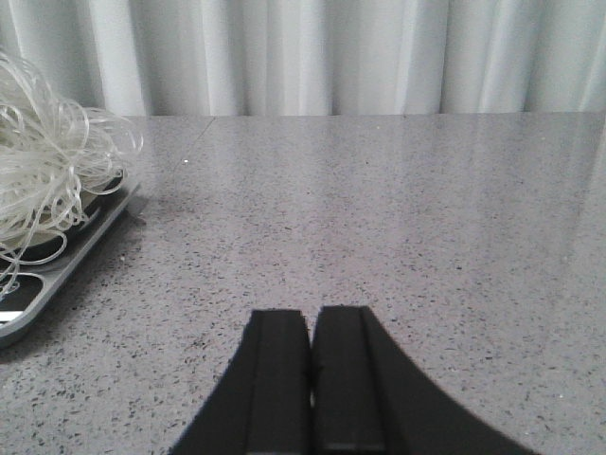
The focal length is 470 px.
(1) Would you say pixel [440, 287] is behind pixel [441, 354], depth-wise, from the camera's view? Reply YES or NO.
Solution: YES.
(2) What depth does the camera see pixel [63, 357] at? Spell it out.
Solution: Two hundred thirty-four millimetres.
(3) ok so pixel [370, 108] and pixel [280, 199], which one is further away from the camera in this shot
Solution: Pixel [370, 108].
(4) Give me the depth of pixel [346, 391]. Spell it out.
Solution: Eighty millimetres.
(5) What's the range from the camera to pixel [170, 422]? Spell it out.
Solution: One hundred ninety-eight millimetres.
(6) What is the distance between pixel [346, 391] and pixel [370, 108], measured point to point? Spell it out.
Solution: Six hundred forty-five millimetres.
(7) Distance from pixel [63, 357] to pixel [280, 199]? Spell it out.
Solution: Two hundred seventeen millimetres.
